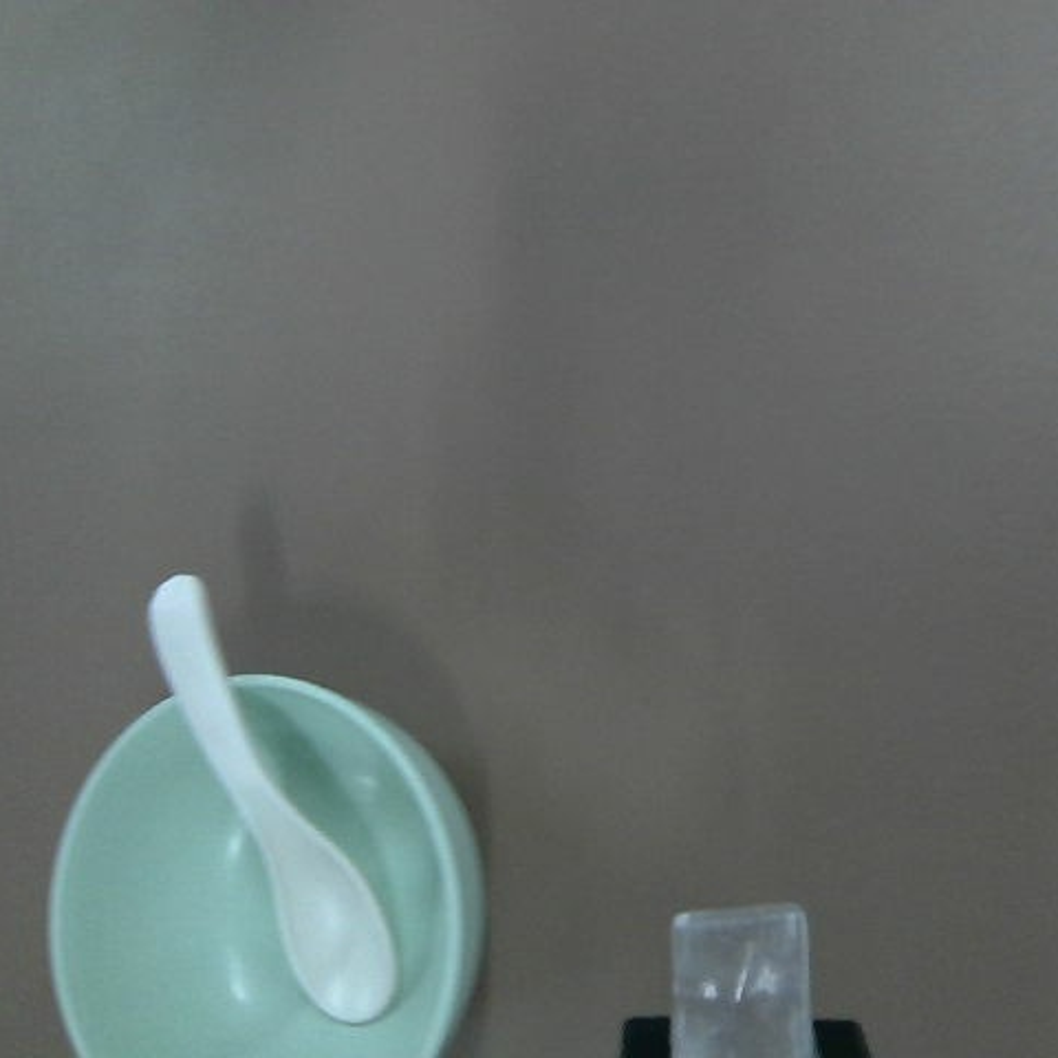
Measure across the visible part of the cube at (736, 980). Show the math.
Physical size ≈ 1.9 cm
Edges: (673, 980), (810, 980)
Size in the image = 810 − 673 = 137 px
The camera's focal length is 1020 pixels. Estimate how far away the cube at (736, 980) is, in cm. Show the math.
Distance = focal length × physical size / size in the image = 1020 × 1.9 / 137 = 14.1 cm
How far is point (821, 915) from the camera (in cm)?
29.2
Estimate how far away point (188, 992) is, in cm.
31.3
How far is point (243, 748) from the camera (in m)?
0.296
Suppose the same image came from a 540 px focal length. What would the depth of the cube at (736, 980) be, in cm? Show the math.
Distance = focal length × physical size / size in the image = 540 × 1.9 / 137 = 7.5 cm
